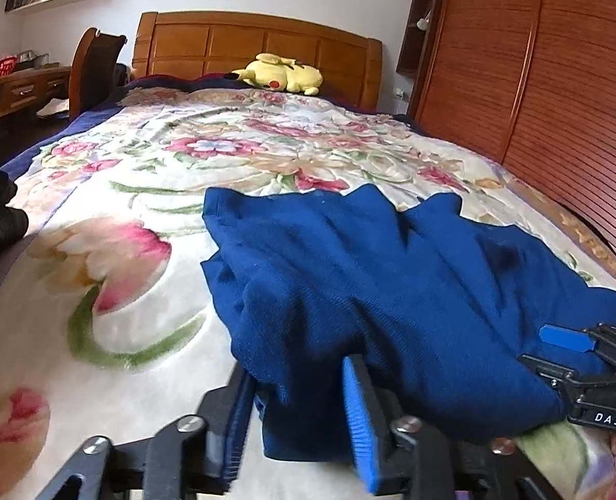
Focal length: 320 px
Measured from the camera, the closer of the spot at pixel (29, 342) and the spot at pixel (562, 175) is the spot at pixel (29, 342).
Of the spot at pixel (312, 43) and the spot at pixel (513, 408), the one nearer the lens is the spot at pixel (513, 408).
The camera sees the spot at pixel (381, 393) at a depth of 0.09 m.
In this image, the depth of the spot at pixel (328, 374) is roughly 0.11 m.
